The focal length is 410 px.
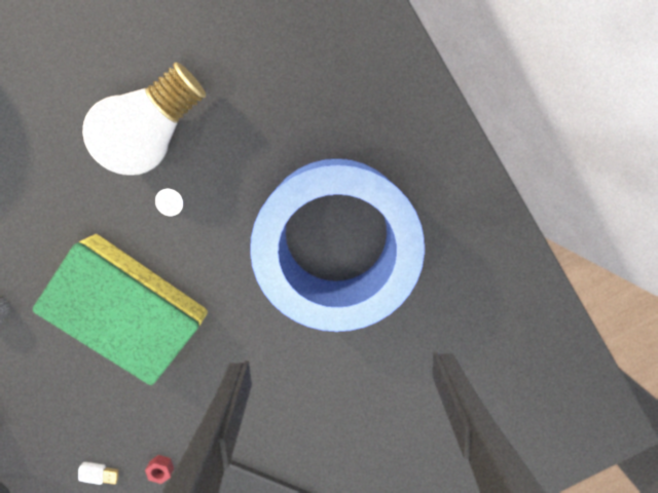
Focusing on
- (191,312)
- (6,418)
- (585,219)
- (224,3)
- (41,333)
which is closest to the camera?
(224,3)

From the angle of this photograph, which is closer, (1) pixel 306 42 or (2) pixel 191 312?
(1) pixel 306 42

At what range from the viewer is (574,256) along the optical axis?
1248mm

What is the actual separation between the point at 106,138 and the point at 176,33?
0.087 metres

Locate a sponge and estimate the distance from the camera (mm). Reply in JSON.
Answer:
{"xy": [119, 308], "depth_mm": 296}

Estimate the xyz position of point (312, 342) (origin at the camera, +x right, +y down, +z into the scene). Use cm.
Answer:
(-1.4, 7.8, 33.4)

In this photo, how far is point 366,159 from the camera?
292mm

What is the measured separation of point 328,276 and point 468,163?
0.432 ft

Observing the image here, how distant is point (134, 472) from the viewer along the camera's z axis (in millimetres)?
372

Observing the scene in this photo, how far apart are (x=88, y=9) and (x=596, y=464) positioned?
537 mm

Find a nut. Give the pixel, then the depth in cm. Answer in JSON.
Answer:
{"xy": [157, 472], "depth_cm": 36.7}

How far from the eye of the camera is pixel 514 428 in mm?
358

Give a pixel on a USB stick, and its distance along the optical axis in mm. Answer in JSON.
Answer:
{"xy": [98, 473], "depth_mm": 362}

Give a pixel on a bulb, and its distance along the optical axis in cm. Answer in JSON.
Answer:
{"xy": [140, 122], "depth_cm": 24.5}

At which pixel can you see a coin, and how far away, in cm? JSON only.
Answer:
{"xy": [169, 201], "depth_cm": 29.9}

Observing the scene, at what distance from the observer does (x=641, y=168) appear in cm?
38.3

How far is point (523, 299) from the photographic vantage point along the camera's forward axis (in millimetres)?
323

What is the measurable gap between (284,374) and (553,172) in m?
0.457

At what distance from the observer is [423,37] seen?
0.270m

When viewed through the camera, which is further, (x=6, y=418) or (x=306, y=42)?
(x=6, y=418)

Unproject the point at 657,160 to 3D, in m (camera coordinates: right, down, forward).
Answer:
(0.284, -0.074, 0.355)

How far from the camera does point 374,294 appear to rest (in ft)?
0.890
